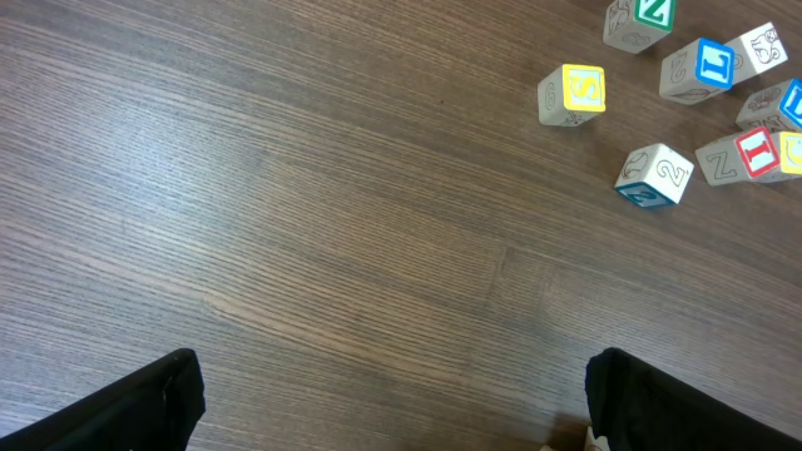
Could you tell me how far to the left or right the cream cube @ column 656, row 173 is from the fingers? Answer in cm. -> 16.3cm right
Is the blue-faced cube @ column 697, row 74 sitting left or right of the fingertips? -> Right
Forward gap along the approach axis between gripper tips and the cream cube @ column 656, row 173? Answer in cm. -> About 17.8cm
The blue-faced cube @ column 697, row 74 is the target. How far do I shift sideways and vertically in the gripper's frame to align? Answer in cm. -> 19.9cm right and 4.5cm up
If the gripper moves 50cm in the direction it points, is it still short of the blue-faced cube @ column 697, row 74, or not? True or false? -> False
